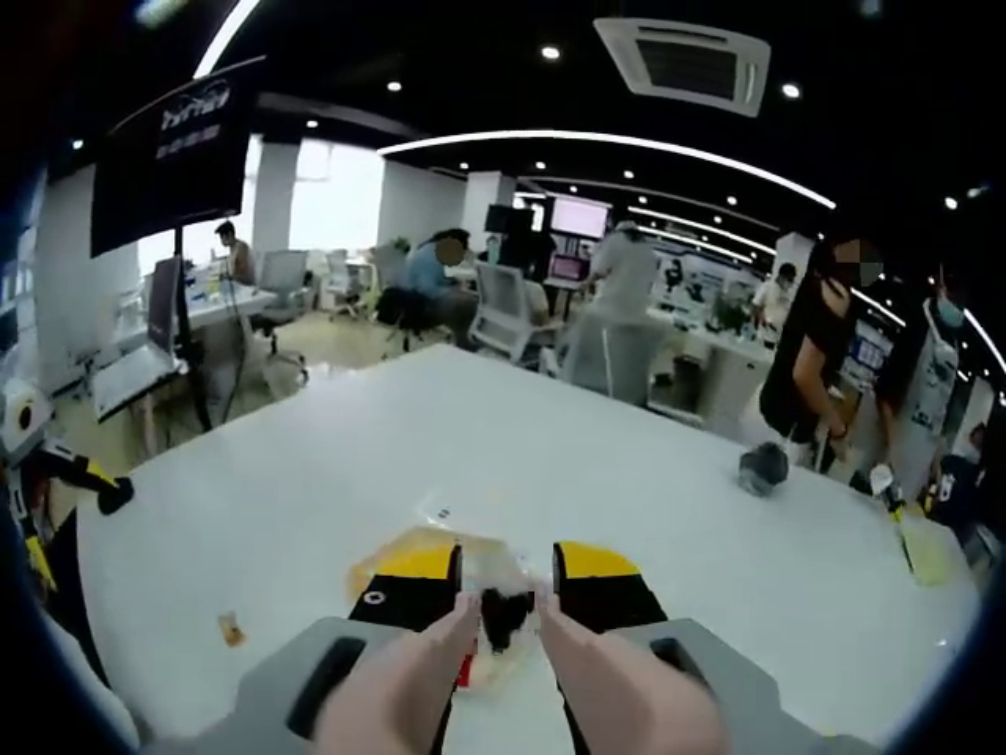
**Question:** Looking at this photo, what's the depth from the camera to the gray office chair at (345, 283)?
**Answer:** around 151.3 in

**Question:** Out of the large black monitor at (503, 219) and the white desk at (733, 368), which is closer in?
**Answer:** the white desk

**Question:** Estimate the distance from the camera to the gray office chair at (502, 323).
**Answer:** around 76.8 in

